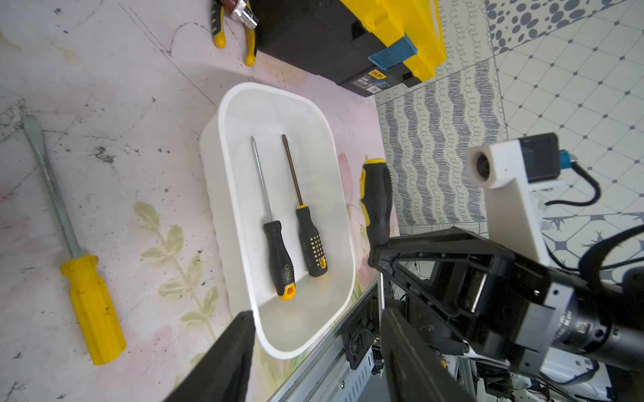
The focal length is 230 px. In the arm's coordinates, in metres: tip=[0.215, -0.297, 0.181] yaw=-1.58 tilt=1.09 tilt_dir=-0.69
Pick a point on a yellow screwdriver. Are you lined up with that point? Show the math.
Yellow screwdriver: pixel (88, 293)
Where the gripper would land, going straight down: (172, 295)
Gap right in the image: about -0.056 m
Gap up in the image: about 0.005 m
Image right, in the arm's axes = (cos(yaw), sin(yaw)) = (cos(-1.58), sin(-1.58)) = (-0.009, -1.000)
Image up, in the arm's axes = (-sin(yaw), cos(yaw)) = (1.000, -0.009)
Move = gap right * image right + gap up * image up = -0.056 * (-0.009, -1.000) + 0.005 * (1.000, -0.009) = (0.006, 0.056) m
Goal = tip + move = (0.215, -0.297) + (0.006, 0.056) = (0.221, -0.241) m
Distance to move = sqrt(0.006^2 + 0.056^2) = 0.056 m
Lined up (within 0.02 m)? 0.056 >= 0.02, so no
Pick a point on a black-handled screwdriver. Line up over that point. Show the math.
Black-handled screwdriver: pixel (309, 235)
Where the gripper would land, going straight down: (172, 295)
Gap right in the image: about 0.150 m
Gap up in the image: about 0.061 m
Image right, in the arm's axes = (cos(yaw), sin(yaw)) = (cos(-1.58), sin(-1.58)) = (-0.009, -1.000)
Image up, in the arm's axes = (-sin(yaw), cos(yaw)) = (1.000, -0.009)
Move = gap right * image right + gap up * image up = 0.150 * (-0.009, -1.000) + 0.061 * (1.000, -0.009) = (0.060, -0.151) m
Goal = tip + move = (0.215, -0.297) + (0.060, -0.151) = (0.275, -0.448) m
Distance to move = sqrt(0.060^2 + (-0.151)^2) = 0.162 m
Already lined up (within 0.02 m)? 0.162 >= 0.02, so no
